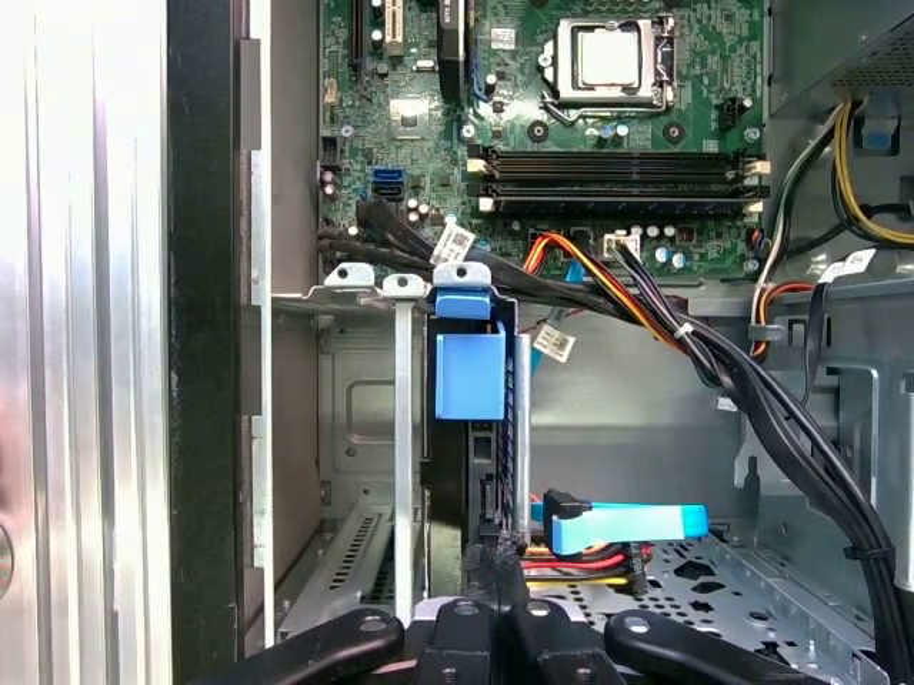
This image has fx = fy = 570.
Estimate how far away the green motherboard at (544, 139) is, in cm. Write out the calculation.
Physical size ≈ 24.1 cm
Edges: (322, 139), (761, 139)
Size in the image = 761 - 322 = 439 px
Distance from the camera = focal length · physical size / size in the image = 570 · 24.1 / 439 = 31.3 cm
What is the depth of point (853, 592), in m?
0.242
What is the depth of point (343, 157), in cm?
31.0
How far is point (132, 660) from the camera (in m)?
0.336
